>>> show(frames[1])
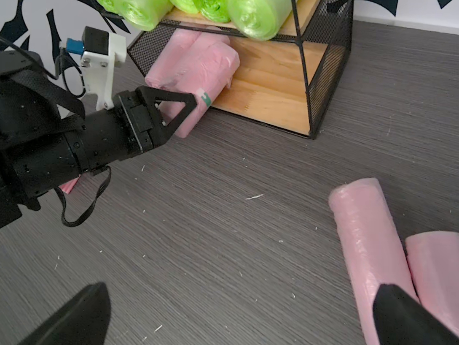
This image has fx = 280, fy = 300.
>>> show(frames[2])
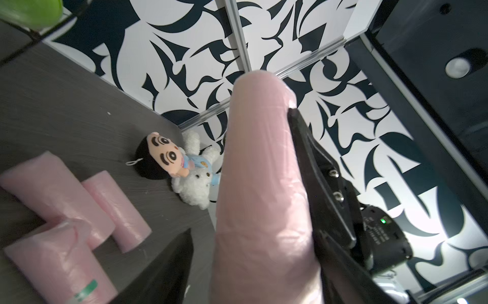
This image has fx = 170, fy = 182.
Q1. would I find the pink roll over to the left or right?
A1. left

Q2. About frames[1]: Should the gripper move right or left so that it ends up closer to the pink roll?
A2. right

